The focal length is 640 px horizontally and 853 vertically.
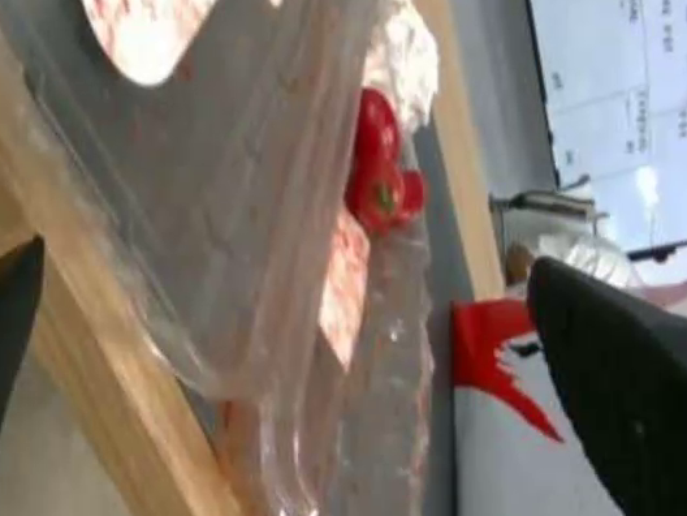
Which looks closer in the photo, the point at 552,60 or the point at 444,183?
the point at 444,183

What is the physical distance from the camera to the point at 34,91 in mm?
126

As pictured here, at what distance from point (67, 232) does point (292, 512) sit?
95 mm

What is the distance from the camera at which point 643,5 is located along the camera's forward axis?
2.849 metres

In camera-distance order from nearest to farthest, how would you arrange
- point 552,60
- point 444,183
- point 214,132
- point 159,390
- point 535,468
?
point 159,390
point 214,132
point 535,468
point 444,183
point 552,60

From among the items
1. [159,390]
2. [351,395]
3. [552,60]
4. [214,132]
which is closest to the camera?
[159,390]

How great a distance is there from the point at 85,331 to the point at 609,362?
0.105 meters

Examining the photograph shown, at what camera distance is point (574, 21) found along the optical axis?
2.978 meters

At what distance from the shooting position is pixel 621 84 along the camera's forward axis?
3.109m

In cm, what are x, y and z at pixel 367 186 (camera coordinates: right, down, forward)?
(0.9, -2.3, 27.8)

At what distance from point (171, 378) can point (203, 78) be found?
70 mm

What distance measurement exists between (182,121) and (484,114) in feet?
10.806

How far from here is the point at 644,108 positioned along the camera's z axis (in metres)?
3.165

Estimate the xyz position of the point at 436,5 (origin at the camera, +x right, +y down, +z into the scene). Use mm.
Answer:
(91, -193, 674)

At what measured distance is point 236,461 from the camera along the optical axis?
0.580 ft

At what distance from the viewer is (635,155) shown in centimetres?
328.1

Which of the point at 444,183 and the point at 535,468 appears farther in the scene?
the point at 444,183

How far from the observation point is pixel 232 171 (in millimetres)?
201

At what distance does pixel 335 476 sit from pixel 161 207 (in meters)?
0.107

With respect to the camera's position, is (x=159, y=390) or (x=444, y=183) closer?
(x=159, y=390)

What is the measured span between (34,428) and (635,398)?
103.1 cm

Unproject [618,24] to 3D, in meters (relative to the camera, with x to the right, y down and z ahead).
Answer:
(1.163, -0.756, 2.978)

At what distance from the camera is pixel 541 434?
0.413 meters
